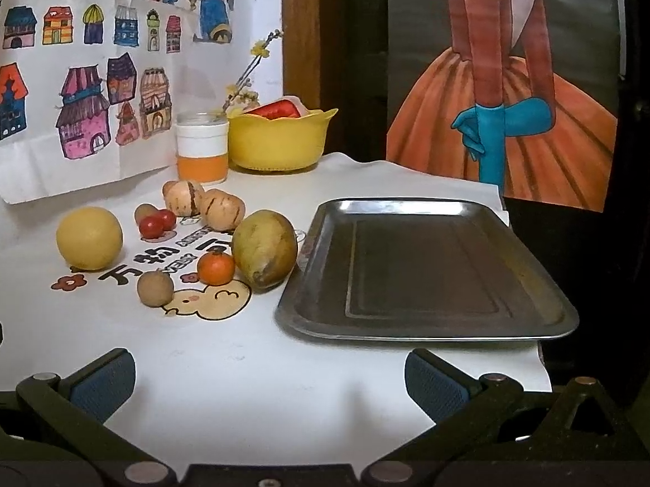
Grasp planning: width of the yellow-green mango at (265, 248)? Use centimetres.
4.9 centimetres
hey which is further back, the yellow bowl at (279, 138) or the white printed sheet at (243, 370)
The yellow bowl
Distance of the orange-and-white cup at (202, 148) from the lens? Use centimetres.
60.2 centimetres
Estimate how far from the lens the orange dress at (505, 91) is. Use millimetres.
806 millimetres
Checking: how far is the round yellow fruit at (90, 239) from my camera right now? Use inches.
12.9 inches
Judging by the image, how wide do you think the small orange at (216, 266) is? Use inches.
1.2 inches
